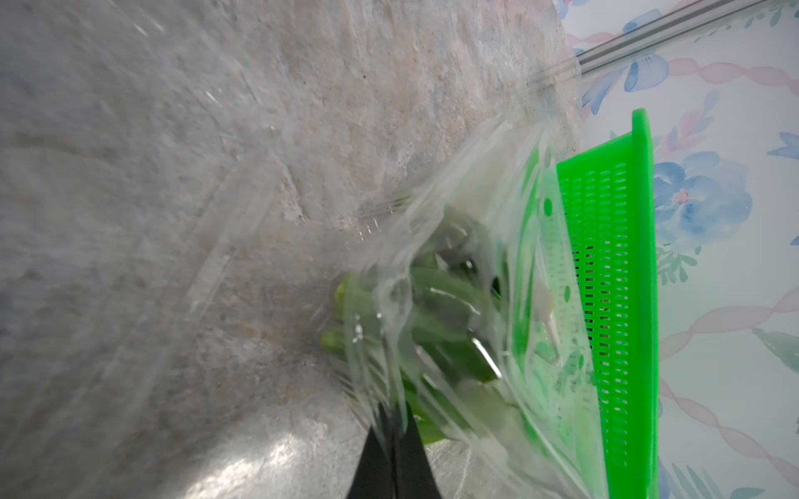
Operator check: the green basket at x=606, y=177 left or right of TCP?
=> I'd say right.
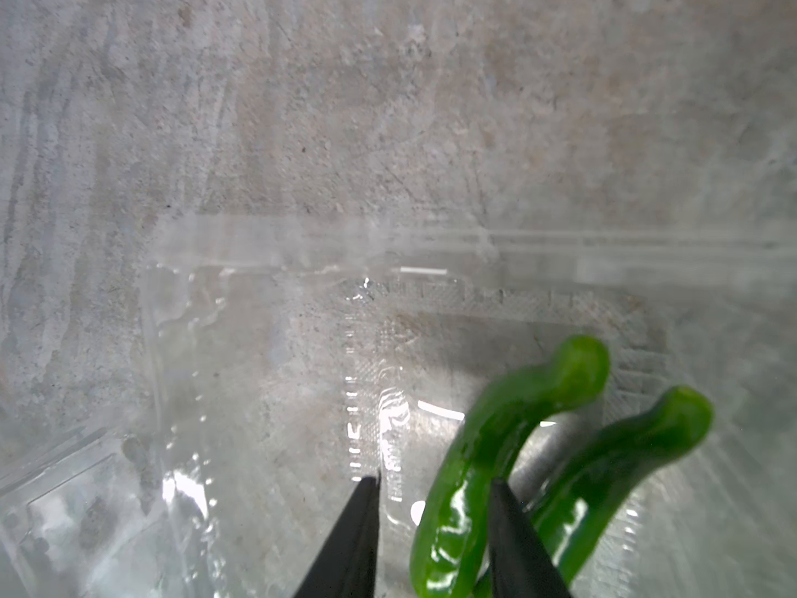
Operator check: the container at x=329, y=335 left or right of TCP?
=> I'd say left.
